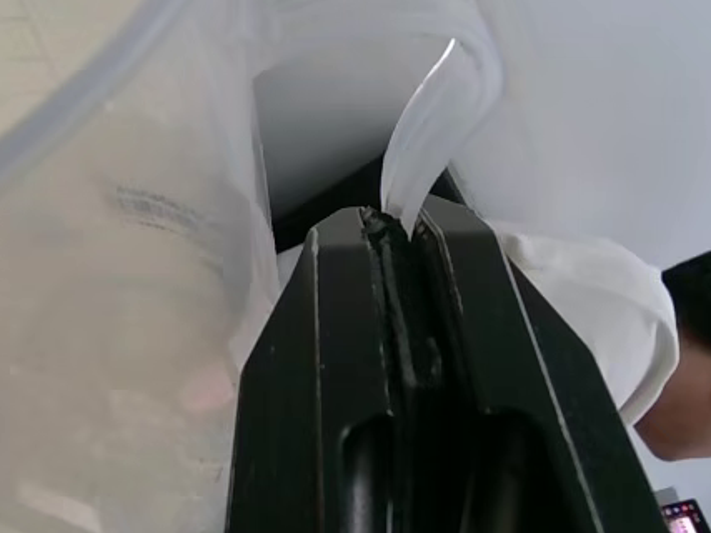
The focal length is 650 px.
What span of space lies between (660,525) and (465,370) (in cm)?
2.3

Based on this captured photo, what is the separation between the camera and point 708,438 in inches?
34.88

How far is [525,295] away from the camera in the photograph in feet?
0.23

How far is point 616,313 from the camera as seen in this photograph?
0.73 meters

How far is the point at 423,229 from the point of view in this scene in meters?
0.08

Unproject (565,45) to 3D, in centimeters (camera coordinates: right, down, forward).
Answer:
(27.4, -28.8, 86.4)

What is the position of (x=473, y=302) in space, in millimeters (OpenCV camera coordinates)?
(12, 4, 67)

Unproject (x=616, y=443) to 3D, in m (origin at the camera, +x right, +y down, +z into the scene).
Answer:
(0.024, 0.016, 0.061)

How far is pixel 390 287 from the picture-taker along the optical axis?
0.232 feet

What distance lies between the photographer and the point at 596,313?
72.8 cm

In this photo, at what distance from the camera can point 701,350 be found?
0.85 metres

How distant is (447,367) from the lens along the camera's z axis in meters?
0.06

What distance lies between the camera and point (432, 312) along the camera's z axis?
7.0 cm
